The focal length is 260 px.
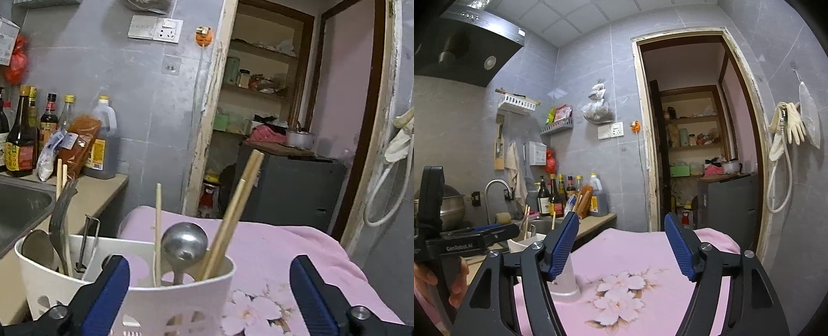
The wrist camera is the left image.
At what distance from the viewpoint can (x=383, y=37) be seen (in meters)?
0.886

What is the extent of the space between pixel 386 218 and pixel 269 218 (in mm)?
619

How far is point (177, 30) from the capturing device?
0.782 m

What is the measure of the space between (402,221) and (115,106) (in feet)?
3.848

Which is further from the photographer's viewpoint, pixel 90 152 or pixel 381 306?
pixel 90 152

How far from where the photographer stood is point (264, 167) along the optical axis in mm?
1312

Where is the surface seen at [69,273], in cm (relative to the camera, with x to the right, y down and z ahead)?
(-12.5, 9.3, 20.1)

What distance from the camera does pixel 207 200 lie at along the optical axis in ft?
6.240

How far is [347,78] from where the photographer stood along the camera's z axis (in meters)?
1.466

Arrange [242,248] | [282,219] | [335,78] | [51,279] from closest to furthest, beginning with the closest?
[51,279], [242,248], [282,219], [335,78]

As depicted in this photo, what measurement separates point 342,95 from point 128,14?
138.0 centimetres

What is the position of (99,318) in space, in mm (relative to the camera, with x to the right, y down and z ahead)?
(-37, 51, 74)

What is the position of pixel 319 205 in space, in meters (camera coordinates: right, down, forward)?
(0.630, 0.201, 1.367)

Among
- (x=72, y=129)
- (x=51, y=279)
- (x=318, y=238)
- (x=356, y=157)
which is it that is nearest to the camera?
(x=51, y=279)

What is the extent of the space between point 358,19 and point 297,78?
79.2cm

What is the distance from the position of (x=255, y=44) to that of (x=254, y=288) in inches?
83.06

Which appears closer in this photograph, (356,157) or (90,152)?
(90,152)

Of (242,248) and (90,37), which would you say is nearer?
(242,248)

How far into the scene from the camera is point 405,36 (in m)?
0.814

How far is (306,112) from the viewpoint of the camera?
6.549 feet

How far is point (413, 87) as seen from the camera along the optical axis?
853mm

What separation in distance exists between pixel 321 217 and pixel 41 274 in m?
1.468

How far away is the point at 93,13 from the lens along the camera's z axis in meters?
0.745
